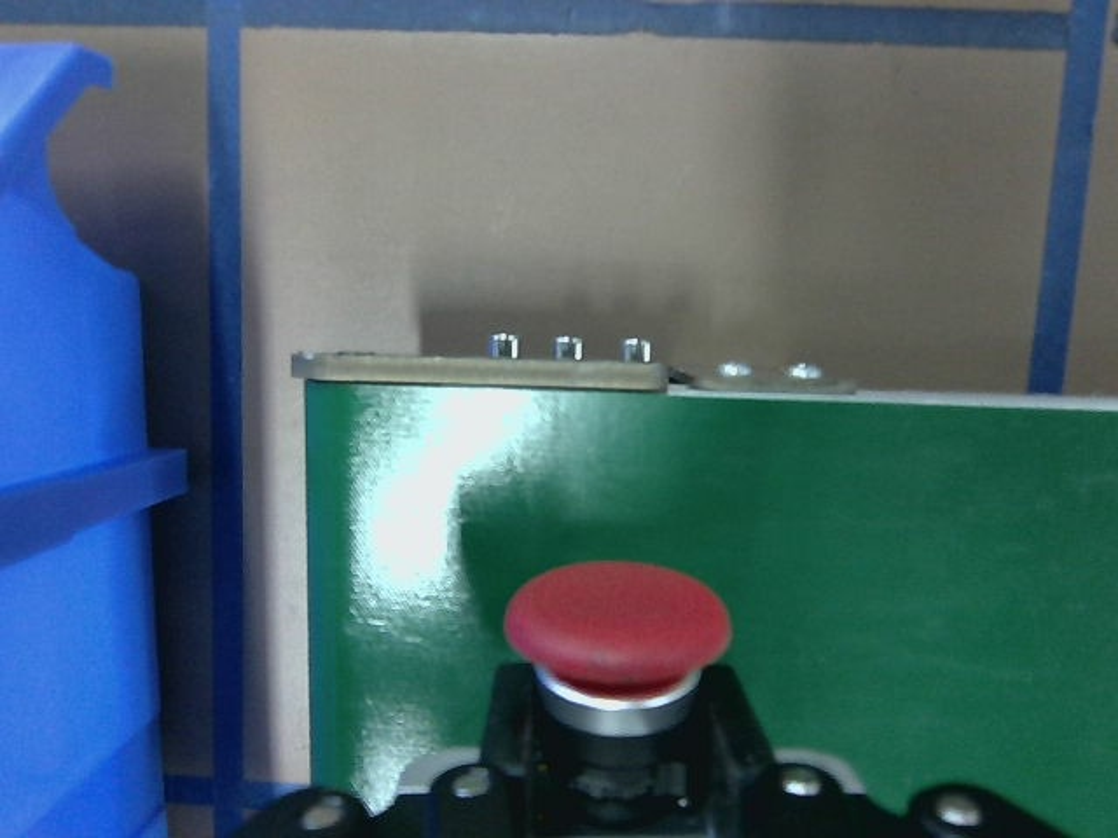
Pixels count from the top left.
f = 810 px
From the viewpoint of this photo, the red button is 14.3 cm away.
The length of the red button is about 4.0 cm.
